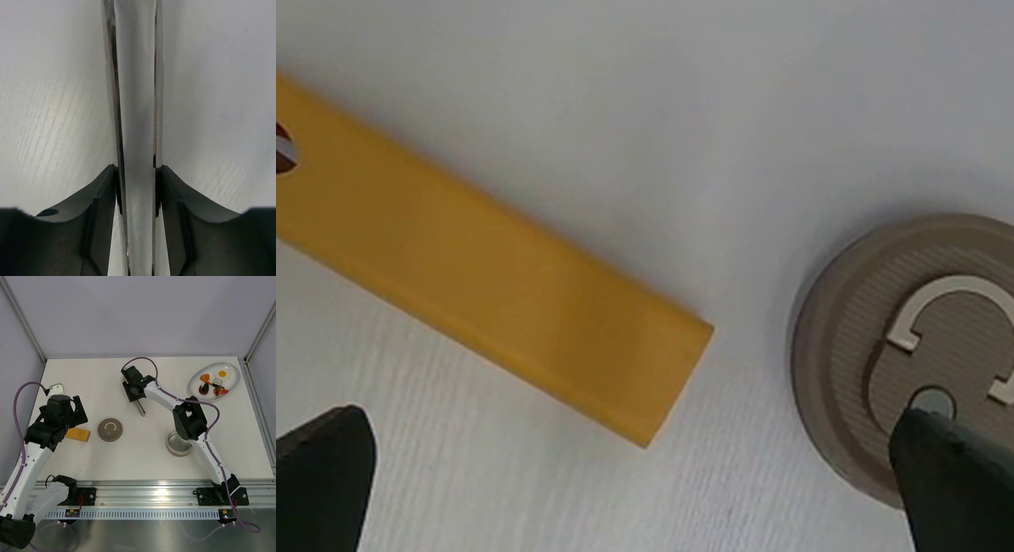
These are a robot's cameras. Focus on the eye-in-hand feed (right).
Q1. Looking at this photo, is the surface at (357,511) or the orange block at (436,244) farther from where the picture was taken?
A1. The orange block at (436,244)

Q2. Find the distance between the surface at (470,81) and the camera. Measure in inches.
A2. 13.5 inches

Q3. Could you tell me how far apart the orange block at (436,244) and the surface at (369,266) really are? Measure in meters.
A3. 0.024 meters

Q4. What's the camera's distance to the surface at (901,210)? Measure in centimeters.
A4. 35.2 centimeters

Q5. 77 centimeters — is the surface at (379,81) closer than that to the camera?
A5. Yes

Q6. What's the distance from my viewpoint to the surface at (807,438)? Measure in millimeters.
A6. 342 millimeters

